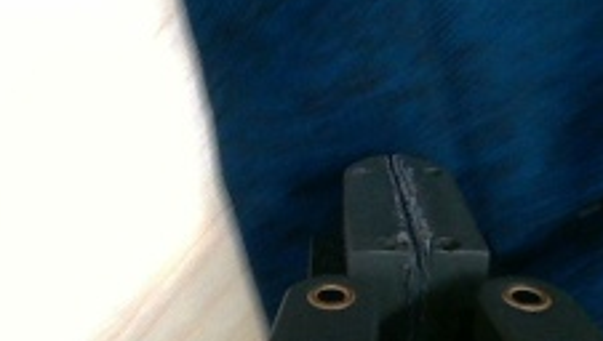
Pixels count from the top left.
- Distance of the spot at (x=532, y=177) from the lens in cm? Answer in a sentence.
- Relative to the camera, the spot at (x=532, y=177) sits at a depth of 11.8 cm.
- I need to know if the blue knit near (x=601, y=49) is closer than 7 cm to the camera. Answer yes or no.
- No
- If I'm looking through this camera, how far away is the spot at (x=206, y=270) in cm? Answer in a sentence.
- Relative to the camera, the spot at (x=206, y=270) sits at a depth of 12.1 cm.
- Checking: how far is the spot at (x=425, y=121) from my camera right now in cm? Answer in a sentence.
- In this image, the depth of the spot at (x=425, y=121) is roughly 11.4 cm.
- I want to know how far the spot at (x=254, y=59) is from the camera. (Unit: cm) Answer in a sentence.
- The estimated depth of the spot at (x=254, y=59) from the camera is 11.1 cm.
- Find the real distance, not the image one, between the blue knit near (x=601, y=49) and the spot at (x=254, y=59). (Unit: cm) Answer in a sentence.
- The blue knit near (x=601, y=49) and the spot at (x=254, y=59) are 7.6 cm apart.
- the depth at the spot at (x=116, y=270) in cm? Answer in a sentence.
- From where the picture was taken, the spot at (x=116, y=270) is about 12.1 cm away.
